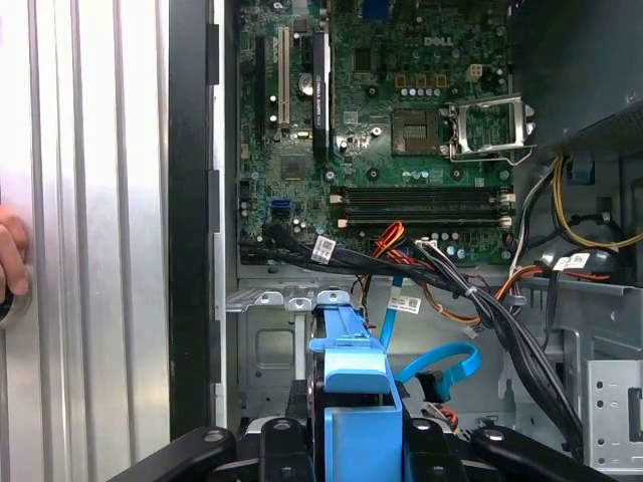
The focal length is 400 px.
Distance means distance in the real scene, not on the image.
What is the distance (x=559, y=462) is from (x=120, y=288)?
1.204ft

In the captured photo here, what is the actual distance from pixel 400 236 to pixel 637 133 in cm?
18.4

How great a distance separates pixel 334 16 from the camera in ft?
1.170

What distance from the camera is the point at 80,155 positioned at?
37.0 cm

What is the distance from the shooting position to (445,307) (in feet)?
1.195

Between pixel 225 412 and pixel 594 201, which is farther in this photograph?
pixel 594 201

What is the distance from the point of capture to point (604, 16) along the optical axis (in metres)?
0.254

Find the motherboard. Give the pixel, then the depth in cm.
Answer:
(402, 132), 35.6 cm

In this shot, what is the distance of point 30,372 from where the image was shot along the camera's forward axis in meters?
0.367

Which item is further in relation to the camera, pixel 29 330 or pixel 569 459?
pixel 29 330

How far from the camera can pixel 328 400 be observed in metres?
0.119

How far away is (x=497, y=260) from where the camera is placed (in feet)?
1.170

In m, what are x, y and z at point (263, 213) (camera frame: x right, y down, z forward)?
(-0.049, -0.028, 0.352)

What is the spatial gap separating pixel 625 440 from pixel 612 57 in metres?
0.225

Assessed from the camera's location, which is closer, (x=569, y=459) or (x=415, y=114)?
(x=569, y=459)

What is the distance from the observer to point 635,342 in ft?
0.724

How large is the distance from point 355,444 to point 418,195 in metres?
0.271

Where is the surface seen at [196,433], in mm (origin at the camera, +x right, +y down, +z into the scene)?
(-33, 51, 107)
